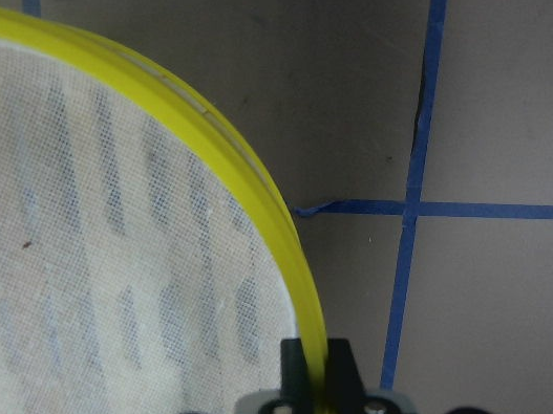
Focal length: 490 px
When pixel [112, 129] and pixel [286, 117] are compared by distance to the camera, the closer is pixel [112, 129].
Of pixel [548, 234] and pixel [179, 107], the camera is farther from pixel [548, 234].
In this image, the depth of pixel [169, 90] is roughly one hundred twenty millimetres.
Looking at pixel [528, 203] and pixel [49, 336], the one further back is pixel [528, 203].
